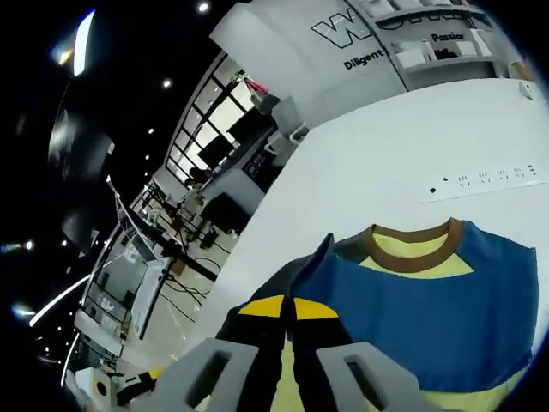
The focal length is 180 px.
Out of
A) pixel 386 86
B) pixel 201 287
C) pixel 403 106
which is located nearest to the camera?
pixel 403 106

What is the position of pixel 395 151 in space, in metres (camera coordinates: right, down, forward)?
(0.242, -0.139, 0.325)

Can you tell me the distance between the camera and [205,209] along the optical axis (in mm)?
2429

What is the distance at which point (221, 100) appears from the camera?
9.886ft

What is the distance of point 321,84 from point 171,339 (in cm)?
404.3

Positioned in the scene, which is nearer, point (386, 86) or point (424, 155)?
point (424, 155)

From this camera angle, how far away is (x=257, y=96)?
1967mm

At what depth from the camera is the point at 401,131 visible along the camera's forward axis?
35.3cm

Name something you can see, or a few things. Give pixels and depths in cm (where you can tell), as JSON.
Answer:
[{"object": "brown collar", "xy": [412, 257], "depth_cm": 17.3}, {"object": "white power strip", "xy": [485, 180]}, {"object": "blue sleeve", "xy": [508, 283]}]

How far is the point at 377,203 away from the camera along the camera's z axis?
276mm

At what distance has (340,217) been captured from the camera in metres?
0.314

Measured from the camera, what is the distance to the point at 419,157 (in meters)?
0.268

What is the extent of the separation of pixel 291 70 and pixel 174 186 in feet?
16.361

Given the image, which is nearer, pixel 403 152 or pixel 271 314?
pixel 271 314

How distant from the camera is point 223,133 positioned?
3.656 meters

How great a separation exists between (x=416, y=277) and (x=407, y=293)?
0.072 feet

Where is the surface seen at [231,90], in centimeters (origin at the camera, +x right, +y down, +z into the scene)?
(-104.7, -240.6, 277.7)

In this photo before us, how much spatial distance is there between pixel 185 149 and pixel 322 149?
5.270m
